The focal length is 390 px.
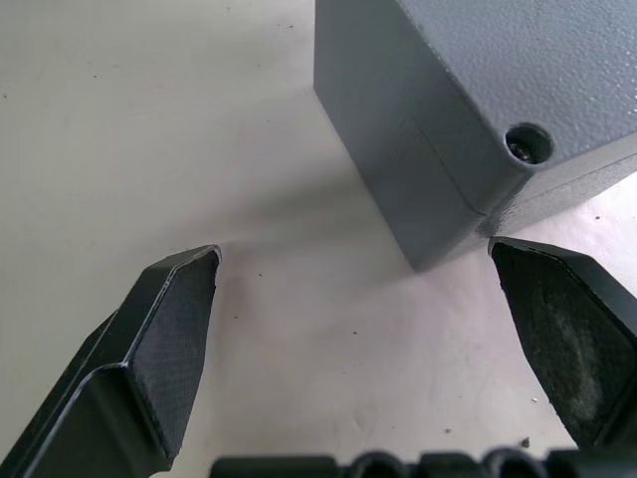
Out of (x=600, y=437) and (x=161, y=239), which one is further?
(x=161, y=239)

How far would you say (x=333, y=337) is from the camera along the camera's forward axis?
10.6 centimetres

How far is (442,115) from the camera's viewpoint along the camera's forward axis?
73 millimetres

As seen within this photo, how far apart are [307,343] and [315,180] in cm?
4.9

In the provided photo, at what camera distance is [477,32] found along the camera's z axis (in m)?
0.070

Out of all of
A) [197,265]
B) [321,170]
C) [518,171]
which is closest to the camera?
[518,171]

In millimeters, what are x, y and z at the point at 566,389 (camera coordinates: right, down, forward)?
(47, 29, 73)

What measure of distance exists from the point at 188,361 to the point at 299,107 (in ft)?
0.291

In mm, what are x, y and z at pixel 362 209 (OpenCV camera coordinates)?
(14, -8, 120)

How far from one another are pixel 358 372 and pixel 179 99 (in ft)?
0.345

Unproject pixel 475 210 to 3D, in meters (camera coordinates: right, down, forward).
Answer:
(0.032, -0.005, 0.080)

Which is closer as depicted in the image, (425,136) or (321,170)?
(425,136)

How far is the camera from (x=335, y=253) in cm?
11.5

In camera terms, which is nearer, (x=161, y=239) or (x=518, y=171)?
(x=518, y=171)

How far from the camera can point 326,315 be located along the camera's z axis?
0.108 m

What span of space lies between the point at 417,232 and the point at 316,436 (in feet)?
0.189

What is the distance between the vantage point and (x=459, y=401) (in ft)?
0.336

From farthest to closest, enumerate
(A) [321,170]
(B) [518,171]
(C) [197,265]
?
(A) [321,170]
(C) [197,265]
(B) [518,171]

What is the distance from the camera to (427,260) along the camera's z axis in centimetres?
10.3

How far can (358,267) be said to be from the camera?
0.113 m

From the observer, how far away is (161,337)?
69mm
